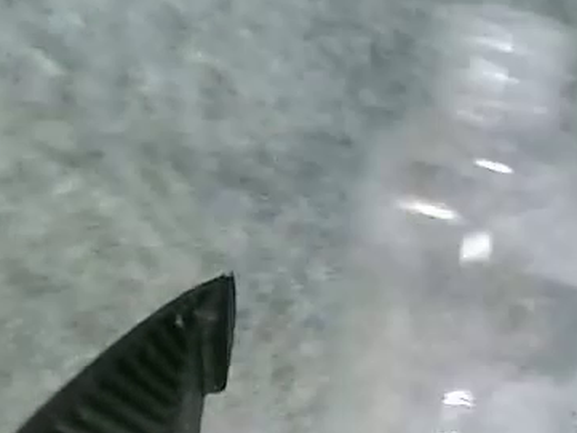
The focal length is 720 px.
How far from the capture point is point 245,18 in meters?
0.127

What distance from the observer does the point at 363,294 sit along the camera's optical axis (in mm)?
150

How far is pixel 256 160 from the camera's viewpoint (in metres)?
0.138

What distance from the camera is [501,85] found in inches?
5.22

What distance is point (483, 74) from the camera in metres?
0.132

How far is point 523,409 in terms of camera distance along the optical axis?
0.163 meters

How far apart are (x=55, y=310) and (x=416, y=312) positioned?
2.93 inches

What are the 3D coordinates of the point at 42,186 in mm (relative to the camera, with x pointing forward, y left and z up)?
(139, 47, 6)

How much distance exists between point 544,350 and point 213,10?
0.100m

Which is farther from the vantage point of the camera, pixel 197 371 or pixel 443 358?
pixel 443 358

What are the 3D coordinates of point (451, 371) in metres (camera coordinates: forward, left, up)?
(0.158, -0.036, -0.034)

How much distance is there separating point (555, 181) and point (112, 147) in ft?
0.283

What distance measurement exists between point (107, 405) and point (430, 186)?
73mm

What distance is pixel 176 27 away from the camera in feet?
0.420

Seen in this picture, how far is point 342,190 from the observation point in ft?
0.462

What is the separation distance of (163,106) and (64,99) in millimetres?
18

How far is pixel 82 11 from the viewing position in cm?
12.7

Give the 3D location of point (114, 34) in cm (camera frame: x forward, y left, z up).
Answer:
(12.8, 3.1, 3.2)

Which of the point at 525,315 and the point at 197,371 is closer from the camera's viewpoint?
the point at 197,371
